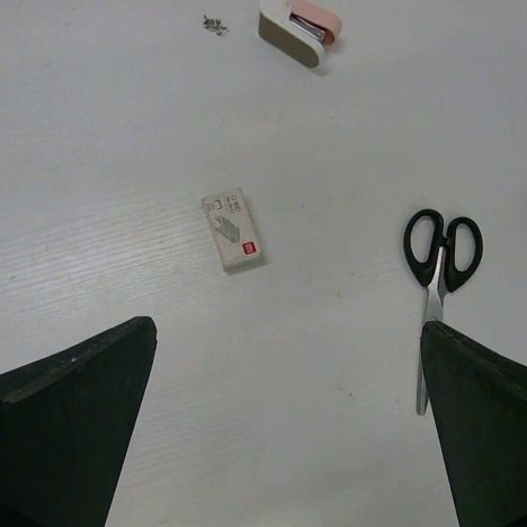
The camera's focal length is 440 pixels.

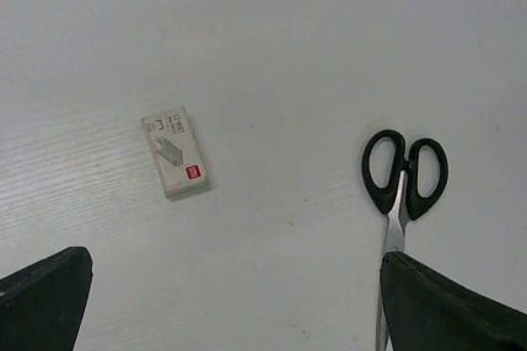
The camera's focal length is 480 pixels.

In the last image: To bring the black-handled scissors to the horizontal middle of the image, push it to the left.
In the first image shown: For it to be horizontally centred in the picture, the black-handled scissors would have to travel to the left.
